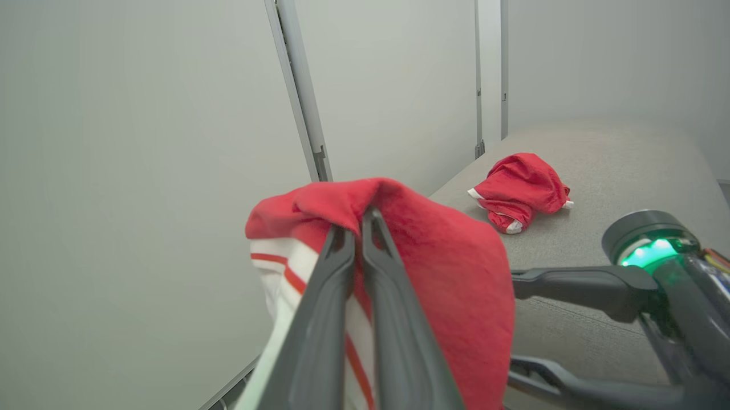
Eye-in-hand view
[request] Tell me the distance between the camera and the spot at [395, 333]. (Unit: cm)
[reply] About 6 cm.
[request] How far does the spot at [395, 333] sit from the spot at [625, 244], in cm?
[reply] About 17 cm.
[request] Do you think the spot at [657, 310] or the spot at [418, 353] is closer to the camera?
[reply] The spot at [418, 353].
[request] Can you tell how far the spot at [551, 291] is from the camera, in cm?
[reply] About 14 cm.
